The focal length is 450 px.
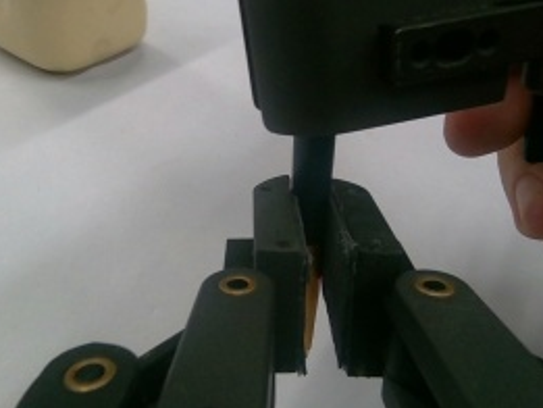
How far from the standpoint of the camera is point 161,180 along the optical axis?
21.6 centimetres

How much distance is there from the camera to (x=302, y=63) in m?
0.077

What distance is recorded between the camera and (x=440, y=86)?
0.083 metres

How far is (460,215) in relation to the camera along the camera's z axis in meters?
0.234

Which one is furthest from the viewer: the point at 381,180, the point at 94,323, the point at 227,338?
the point at 381,180

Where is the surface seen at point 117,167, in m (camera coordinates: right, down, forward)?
(-0.074, -0.018, 0.217)

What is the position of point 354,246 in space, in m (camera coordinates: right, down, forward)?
(0.015, 0.008, 0.080)

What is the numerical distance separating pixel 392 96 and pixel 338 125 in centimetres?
1.1

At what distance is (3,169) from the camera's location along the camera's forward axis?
203 millimetres

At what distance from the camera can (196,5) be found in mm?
364

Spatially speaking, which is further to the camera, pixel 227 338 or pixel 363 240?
pixel 363 240

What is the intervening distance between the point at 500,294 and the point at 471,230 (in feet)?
0.123

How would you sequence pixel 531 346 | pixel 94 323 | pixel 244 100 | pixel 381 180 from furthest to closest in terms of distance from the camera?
pixel 244 100 → pixel 381 180 → pixel 531 346 → pixel 94 323

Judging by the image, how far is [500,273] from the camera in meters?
0.209

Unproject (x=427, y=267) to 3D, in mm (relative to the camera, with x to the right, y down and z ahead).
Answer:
(70, 29, 205)

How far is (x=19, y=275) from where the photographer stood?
0.166 metres

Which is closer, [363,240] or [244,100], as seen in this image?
[363,240]

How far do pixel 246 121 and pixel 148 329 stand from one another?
14.0cm

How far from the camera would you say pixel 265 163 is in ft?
0.780

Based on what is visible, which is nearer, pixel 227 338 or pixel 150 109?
pixel 227 338

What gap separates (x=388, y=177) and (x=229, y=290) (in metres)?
0.188

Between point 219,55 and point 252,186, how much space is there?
0.131 m

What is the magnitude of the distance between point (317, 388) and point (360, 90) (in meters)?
0.113
